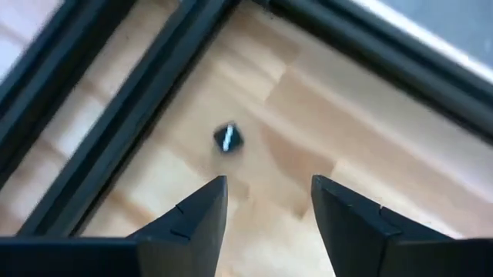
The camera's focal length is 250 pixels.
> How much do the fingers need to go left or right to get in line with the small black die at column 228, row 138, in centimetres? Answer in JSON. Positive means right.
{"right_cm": -2.1}
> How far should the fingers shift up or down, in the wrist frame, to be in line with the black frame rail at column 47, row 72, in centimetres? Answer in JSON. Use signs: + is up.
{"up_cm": 4.5}
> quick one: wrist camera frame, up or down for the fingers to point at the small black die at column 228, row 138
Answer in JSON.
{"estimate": "up"}
